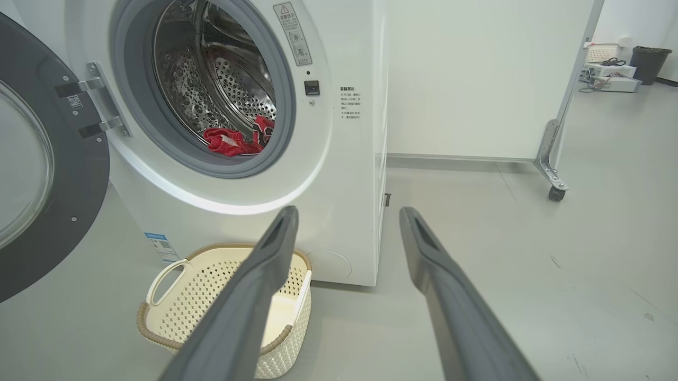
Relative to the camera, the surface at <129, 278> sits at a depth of 27.2 in.
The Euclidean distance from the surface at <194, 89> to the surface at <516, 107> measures 40.3 in.
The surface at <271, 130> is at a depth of 20.5 in.
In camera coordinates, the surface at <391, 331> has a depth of 20.9 in.
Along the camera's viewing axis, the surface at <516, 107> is 34.3 in out.
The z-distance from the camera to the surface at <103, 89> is 17.1 in.
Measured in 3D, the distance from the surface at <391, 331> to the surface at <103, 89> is 27.7 in.
